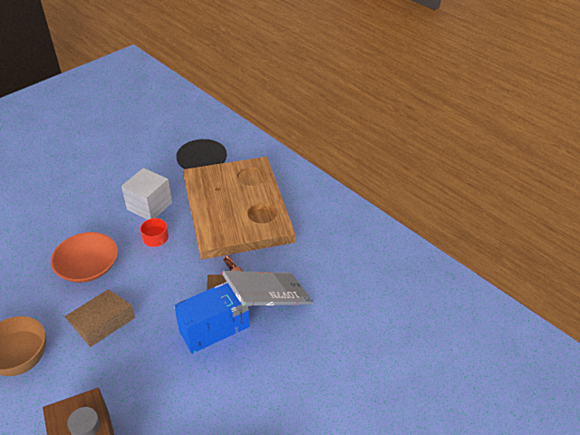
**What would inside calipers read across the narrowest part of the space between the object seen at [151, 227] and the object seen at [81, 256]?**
4.4 cm.

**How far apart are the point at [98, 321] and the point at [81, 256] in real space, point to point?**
15.5 cm.

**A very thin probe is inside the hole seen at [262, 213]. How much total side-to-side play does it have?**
4.9 cm.

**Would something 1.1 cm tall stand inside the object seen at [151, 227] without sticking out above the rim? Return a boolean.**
True

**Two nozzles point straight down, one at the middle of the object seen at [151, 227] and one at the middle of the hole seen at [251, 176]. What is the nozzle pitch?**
20.0 cm.

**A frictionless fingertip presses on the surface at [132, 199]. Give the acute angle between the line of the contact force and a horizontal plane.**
0 deg.

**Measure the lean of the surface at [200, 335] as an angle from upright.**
0 deg.

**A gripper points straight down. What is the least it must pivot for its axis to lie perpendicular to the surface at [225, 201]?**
0 deg.

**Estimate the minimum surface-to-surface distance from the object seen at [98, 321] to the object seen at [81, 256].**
2.2 cm.

